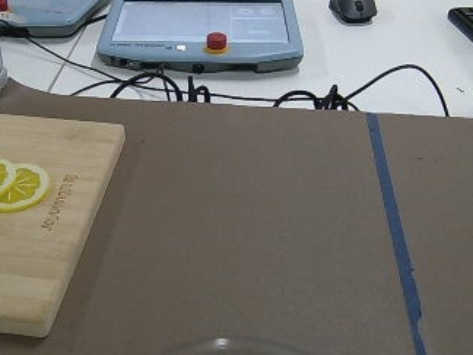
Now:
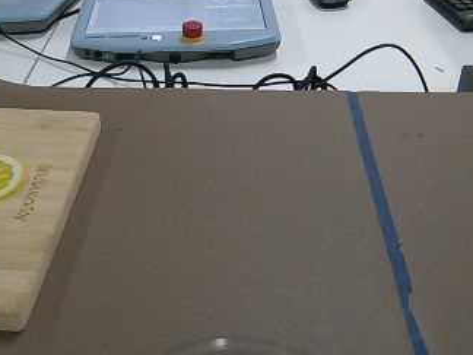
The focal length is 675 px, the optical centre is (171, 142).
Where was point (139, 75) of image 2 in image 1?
[163, 85]
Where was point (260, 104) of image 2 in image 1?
[281, 122]
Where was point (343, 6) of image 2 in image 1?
[367, 22]
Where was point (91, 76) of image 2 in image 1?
[115, 85]
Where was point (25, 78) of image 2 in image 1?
[51, 83]
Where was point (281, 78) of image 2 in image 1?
[302, 94]
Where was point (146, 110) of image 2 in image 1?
[169, 123]
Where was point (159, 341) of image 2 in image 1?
[176, 353]
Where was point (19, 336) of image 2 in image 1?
[43, 342]
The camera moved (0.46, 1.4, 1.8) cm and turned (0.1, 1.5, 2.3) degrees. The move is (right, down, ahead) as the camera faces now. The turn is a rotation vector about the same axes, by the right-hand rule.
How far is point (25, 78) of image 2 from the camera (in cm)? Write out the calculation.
Same point in image 1: (51, 83)
Lens distortion: small
Without the rotation = (51, 83) rotated by (-0.1, -1.5, -2.3) degrees = (30, 89)
Shift in y = 89 - 78 = 11 px
Pixels from centre = 89 - 142 = -53 px
Depth = (focal length * move down - pixels from centre * move ahead) / shift = (675 * 1.4 - (-53) * 1.8) / 11 = (945 - (-95.4)) / 11 = 1040.4 / 11 = 94.6 cm
